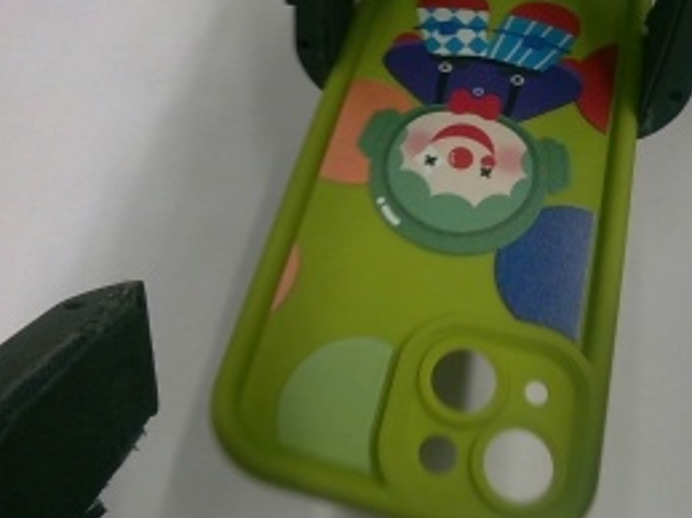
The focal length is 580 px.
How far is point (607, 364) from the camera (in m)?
0.112
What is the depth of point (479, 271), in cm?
12.2
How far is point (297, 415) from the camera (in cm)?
11.3
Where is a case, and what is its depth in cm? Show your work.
Position in the image: (447, 252)
Endpoints: (279, 215), (624, 256)
Apparent size = √((624 − 279)² + (256 − 215)²) = 347 px
Actual size ≈ 7.4 cm
Distance = focal length × actual size / apparent size = 580 × 7.4 / 347 = 12.4 cm
